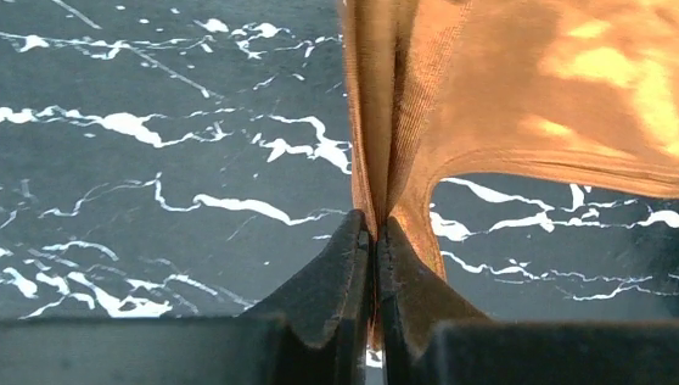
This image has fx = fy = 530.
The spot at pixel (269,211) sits 0.27 m from the camera.
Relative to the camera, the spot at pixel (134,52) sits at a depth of 0.23 m.
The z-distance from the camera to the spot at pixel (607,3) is 0.19 m.
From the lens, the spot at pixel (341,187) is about 0.26 m away.
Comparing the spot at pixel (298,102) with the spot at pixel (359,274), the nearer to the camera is the spot at pixel (359,274).
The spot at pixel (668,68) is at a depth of 0.20 m.
